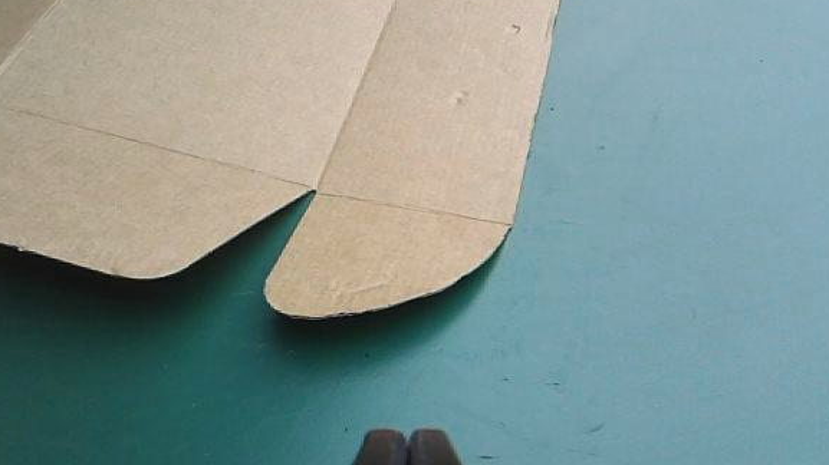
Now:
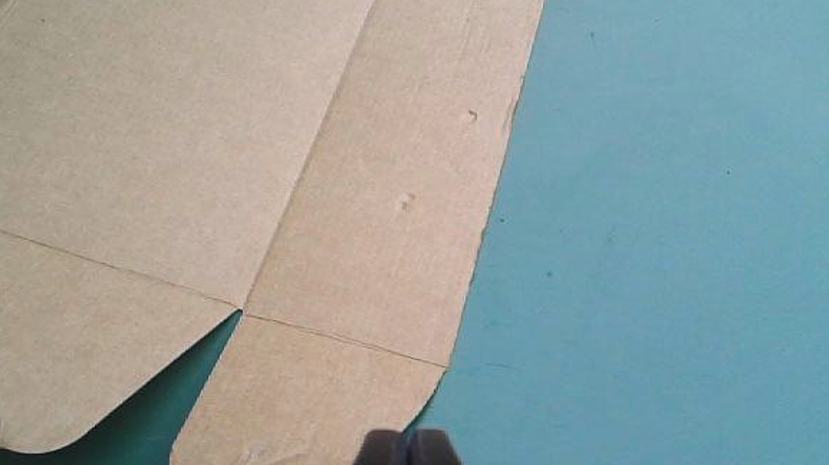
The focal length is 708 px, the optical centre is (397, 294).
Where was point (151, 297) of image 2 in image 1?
[234, 176]
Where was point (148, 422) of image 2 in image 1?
[238, 276]
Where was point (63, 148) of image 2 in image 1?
[147, 66]
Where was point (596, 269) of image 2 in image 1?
[645, 142]
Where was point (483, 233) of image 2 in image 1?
[535, 118]
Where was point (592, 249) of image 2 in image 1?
[639, 127]
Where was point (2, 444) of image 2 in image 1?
[114, 271]
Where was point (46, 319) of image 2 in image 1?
[143, 189]
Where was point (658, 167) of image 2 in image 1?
[694, 61]
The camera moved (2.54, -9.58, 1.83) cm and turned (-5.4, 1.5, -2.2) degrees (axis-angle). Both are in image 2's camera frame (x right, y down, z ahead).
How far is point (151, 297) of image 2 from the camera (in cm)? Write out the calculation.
Match in image 1: (234, 176)
Lens distortion: small
With the camera's turn undone = (234, 176) rotated by (5.4, -1.5, 2.2) degrees = (217, 98)
Disparity in y = 98 − 297 = -199 px
Pixels from centre = 98 − 294 = -196 px
Depth = (focal length × move down − pixels from centre × move ahead) / disparity = (708 × (-9.58) − (-196) × 1.83) / (-199) = (-6782.64 − (-358.68)) / (-199) = -6423.96 / (-199) = 32.3 cm
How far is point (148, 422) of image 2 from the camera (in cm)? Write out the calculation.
Match in image 1: (238, 276)
Lens distortion: small
With the camera's turn undone = (238, 276) rotated by (5.4, -1.5, 2.2) degrees = (219, 202)
Disparity in y = 202 − 422 = -220 px
Pixels from centre = 202 − 294 = -92 px
Depth = (focal length × move down − pixels from centre × move ahead) / disparity = (708 × (-9.58) − (-92) × 1.83) / (-220) = (-6782.64 − (-168.36)) / (-220) = -6614.28 / (-220) = 30.1 cm
